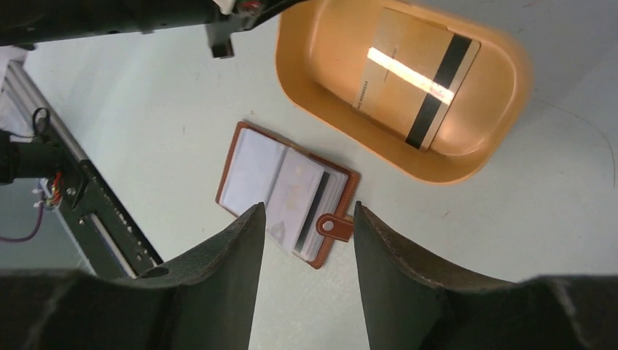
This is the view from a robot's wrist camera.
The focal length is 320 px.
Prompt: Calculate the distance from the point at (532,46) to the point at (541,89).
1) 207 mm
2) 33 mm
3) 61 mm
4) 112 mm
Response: 2

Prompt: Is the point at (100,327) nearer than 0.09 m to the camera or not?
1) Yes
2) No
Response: 1

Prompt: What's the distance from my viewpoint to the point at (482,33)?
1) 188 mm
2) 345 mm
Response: 1

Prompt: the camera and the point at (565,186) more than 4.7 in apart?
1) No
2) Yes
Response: 2

